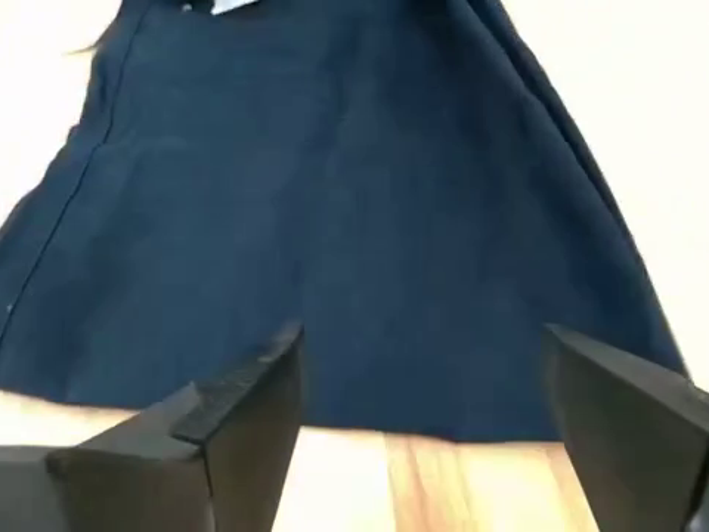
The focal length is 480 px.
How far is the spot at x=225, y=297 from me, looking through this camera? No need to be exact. Close to 172mm.
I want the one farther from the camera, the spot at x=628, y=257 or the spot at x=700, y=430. It would be the spot at x=628, y=257.
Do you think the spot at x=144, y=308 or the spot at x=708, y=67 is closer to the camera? Pretty sure it's the spot at x=144, y=308.
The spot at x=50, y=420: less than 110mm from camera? No.
